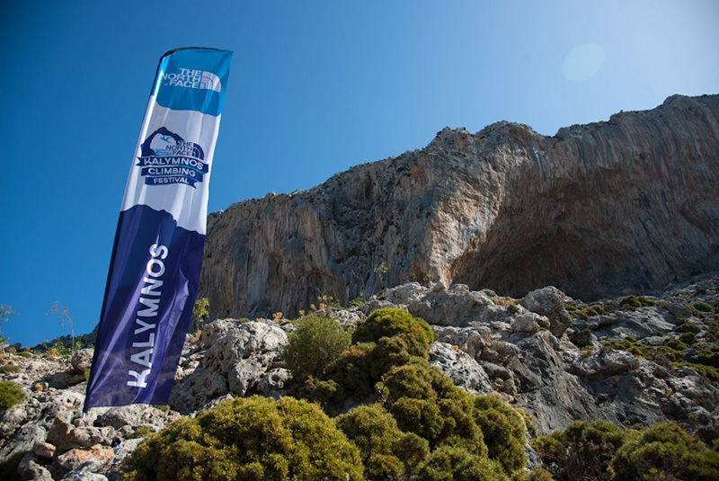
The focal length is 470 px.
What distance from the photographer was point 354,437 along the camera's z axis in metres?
12.1

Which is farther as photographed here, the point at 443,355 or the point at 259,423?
the point at 443,355

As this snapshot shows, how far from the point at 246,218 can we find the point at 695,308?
61.2 m

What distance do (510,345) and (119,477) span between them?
1929 cm

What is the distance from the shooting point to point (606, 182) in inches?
2447

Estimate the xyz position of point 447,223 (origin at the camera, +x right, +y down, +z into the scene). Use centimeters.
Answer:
(926, -180, 5016)

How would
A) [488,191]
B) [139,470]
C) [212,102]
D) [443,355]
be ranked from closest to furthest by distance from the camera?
1. [139,470]
2. [212,102]
3. [443,355]
4. [488,191]

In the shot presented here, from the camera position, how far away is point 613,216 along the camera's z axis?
61.8 metres

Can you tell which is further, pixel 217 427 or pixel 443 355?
pixel 443 355

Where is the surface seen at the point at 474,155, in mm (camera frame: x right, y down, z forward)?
(13868, -10253, 57000)

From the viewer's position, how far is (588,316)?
40969mm

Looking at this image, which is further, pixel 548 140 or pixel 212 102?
pixel 548 140

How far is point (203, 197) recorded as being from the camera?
1123 cm

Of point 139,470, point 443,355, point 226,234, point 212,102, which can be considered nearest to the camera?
point 139,470

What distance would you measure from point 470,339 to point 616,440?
370 inches

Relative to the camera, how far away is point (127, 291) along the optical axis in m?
9.92

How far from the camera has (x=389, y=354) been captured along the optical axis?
17.9 meters

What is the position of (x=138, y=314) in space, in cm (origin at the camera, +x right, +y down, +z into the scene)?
(-455, 152, 978)

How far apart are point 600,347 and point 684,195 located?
136 feet

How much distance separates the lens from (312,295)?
62938mm

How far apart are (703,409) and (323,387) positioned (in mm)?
20210

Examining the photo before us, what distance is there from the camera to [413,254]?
48375 millimetres

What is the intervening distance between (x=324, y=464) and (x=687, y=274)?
62734 millimetres
